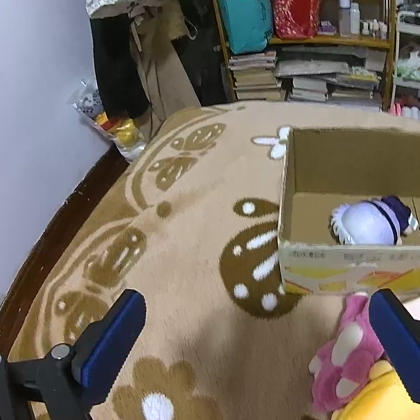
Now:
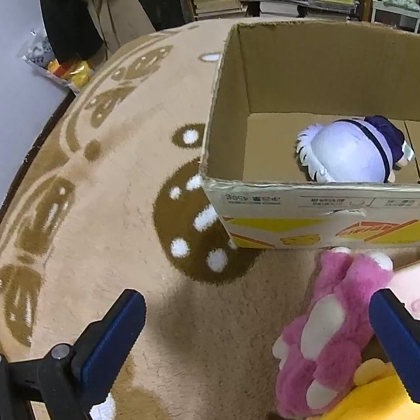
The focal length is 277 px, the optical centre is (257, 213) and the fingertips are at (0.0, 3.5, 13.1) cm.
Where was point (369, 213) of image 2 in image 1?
[379, 265]
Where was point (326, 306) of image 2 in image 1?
[350, 329]
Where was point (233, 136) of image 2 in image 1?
[288, 212]
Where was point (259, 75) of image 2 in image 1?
[305, 166]
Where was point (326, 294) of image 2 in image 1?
[350, 322]
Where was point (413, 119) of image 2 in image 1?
out of view
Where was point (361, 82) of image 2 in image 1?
[379, 171]
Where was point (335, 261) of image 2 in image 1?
[356, 301]
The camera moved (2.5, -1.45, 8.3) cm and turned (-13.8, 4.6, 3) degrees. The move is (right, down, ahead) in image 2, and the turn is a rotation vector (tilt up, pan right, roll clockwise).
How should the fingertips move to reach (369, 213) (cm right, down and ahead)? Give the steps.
Match in image 1: (379, 265)
Lens distortion: too large to triangulate
Estimated depth ≈ 14.2 cm
Right of the camera ≈ 6.1 cm
Down from the camera ≈ 0.0 cm
Offset = (right, down, depth) − fingertips = (6.1, 0.0, 14.2) − (0.0, 3.5, 13.1) = (6.1, -3.5, 1.1) cm
Would the fingertips close on that exact spot? no
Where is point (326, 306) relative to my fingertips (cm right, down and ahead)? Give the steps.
Match in image 1: (350, 329)
Lens distortion: too large to triangulate
Estimated depth ≈ 15.6 cm
Right of the camera ≈ 4.1 cm
Down from the camera ≈ 5.6 cm
Offset = (right, down, depth) − fingertips = (4.1, 5.6, 15.6) − (0.0, 3.5, 13.1) = (4.1, 2.1, 2.5) cm
Would the fingertips close on that exact spot? no
